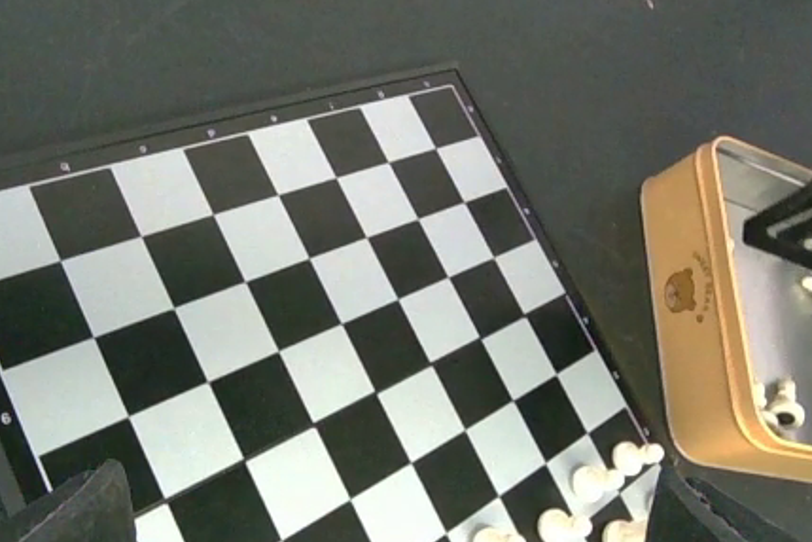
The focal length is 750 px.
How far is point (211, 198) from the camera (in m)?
0.311
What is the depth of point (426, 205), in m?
0.362
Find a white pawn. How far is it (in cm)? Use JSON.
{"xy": [561, 527], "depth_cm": 31.8}
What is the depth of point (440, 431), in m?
0.319
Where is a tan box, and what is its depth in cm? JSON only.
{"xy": [737, 321], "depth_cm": 37.9}
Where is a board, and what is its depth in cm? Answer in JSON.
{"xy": [303, 309], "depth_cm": 31.1}
